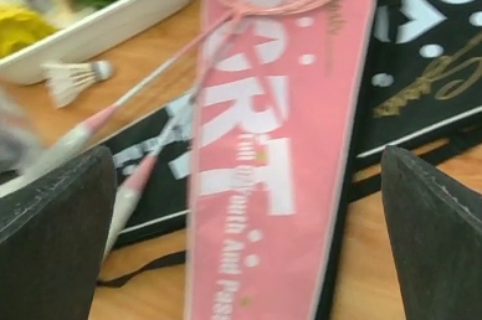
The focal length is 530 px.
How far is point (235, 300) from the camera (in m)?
0.494
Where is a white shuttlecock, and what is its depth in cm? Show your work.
Position in the image: (72, 76)
Edge pixels: (49, 86), (112, 70)
Apparent size = sqrt((112 - 49)**2 + (86 - 70)**2) = 65 px
Physical size ~ 8.2 cm
Depth = focal length * physical size / apparent size = 530 * 8.2 / 65 = 66.9 cm
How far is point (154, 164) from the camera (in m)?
0.610
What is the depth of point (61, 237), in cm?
10.8
